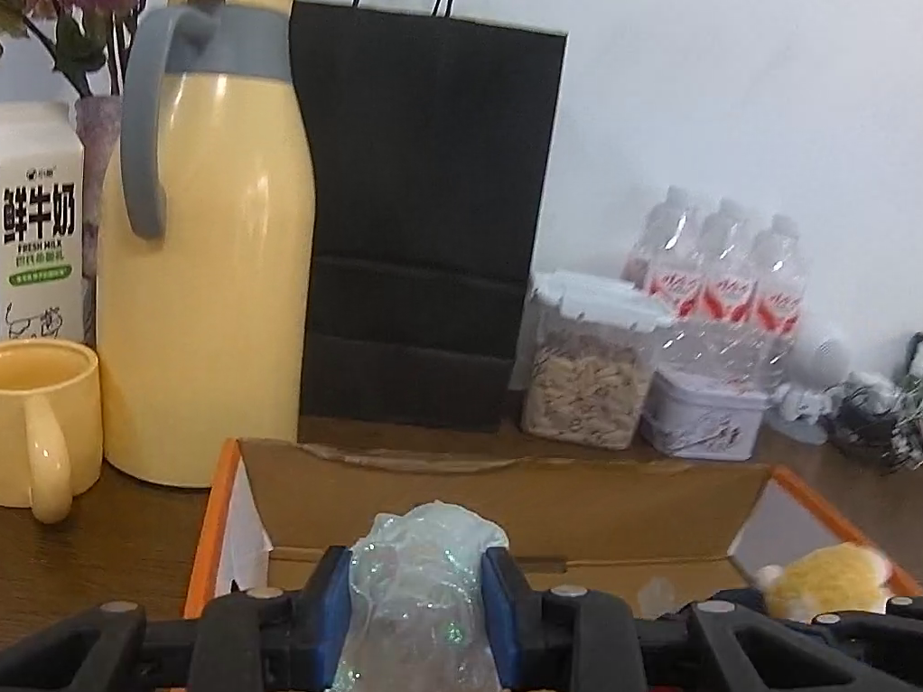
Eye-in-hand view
> How much distance separates the camera from the yellow mug in centimeters?
32 centimeters
> What's the spatial distance between the plush toy at pixel [837, 578] and the yellow mug at pixel [29, 399] in centimeters?
41 centimeters
> Is the food container at pixel [596, 350] small enough across to fit a 20 centimeters opening? Reply YES or NO.
YES
> The food container at pixel [596, 350] and the yellow thermos jug at pixel [205, 232]: distance in centimeters?
32 centimeters
> Estimate depth: the plush toy. Give it in centimeters.
25 centimeters
